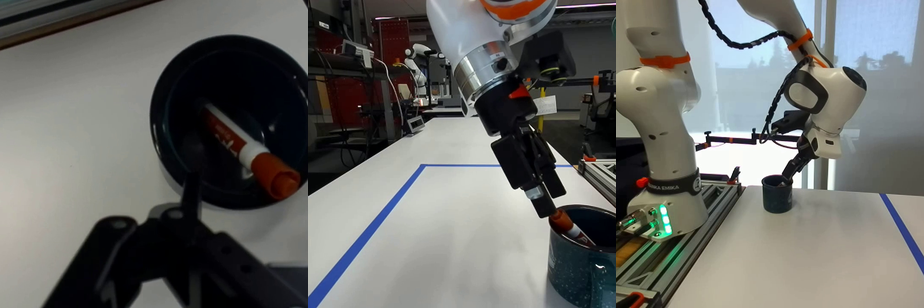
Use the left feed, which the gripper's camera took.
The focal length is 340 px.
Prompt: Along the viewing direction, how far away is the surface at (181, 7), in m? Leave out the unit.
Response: 0.307

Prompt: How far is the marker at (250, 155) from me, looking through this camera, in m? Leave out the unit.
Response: 0.187

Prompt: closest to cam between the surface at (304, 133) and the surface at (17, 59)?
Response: surface at (304, 133)

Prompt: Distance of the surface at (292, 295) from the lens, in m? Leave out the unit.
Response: 0.071

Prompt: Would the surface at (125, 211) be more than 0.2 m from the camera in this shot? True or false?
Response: true

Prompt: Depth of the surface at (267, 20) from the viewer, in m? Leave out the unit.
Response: 0.304

